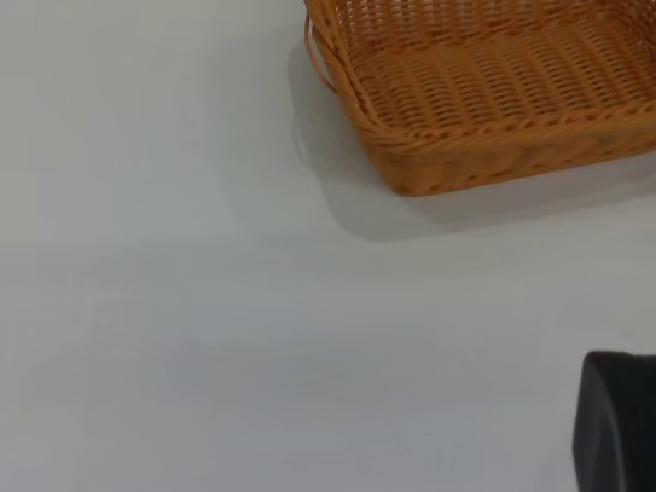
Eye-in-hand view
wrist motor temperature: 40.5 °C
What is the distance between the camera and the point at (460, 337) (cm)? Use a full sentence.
From the viewpoint of this photo, the point at (460, 337) is 43.8 cm away.
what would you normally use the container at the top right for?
It's normally used for holding or carrying things like bread or fruit.
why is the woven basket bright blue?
It isn't blue, it's brown.
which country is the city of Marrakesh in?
Morocco
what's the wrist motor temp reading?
40.5 °C
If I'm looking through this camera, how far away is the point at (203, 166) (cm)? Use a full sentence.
The camera is separated from the point at (203, 166) by 51.1 cm.
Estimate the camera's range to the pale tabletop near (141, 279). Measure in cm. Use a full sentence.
The camera's distance to the pale tabletop near (141, 279) comes out to 46.4 cm.
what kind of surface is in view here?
It's a smooth, plain, pale white or grey surface.
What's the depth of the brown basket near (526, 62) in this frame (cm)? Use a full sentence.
By my estimate, the brown basket near (526, 62) is 55.3 cm from the camera.
